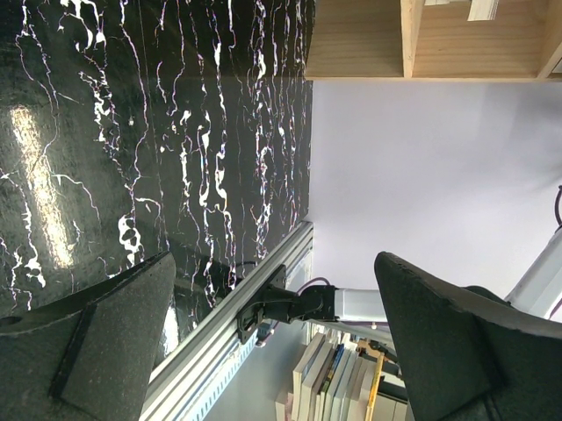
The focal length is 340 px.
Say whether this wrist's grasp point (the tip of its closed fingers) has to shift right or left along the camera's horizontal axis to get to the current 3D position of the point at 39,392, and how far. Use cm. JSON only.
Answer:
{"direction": "left", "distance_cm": 4.4}

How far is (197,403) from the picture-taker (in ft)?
1.673

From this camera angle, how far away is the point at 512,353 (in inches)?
2.48

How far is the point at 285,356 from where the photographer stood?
0.892 m

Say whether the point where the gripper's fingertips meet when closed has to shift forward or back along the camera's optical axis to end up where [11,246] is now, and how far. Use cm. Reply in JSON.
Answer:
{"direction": "forward", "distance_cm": 9.4}

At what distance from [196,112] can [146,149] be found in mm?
93

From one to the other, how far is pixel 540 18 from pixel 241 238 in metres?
0.625

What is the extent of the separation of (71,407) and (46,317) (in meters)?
0.020

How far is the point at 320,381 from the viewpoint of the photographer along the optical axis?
0.876m

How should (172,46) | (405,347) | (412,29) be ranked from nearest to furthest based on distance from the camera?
(405,347)
(172,46)
(412,29)

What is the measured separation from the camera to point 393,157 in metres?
0.791

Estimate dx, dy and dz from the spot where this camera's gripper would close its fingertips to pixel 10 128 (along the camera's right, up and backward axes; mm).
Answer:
(-184, 78, -82)

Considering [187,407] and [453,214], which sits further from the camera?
[453,214]

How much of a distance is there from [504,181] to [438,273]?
0.266 meters

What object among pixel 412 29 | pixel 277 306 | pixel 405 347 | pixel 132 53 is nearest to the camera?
pixel 405 347

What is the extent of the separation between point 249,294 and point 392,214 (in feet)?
1.386

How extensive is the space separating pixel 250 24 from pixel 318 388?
815 millimetres

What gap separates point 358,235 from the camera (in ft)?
2.954

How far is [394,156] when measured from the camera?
79.0cm

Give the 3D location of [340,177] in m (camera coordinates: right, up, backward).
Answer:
(0.145, 0.091, -0.858)

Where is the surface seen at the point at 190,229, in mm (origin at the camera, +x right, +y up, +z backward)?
(-117, -20, -436)

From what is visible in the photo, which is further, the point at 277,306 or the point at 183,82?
the point at 277,306

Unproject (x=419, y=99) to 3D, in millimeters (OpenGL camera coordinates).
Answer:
(293, 245, -728)

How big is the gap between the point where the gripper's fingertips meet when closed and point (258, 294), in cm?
52.4

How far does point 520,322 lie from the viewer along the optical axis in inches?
2.83

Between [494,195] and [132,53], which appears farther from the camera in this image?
[494,195]

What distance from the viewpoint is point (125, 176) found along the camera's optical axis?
0.327 meters
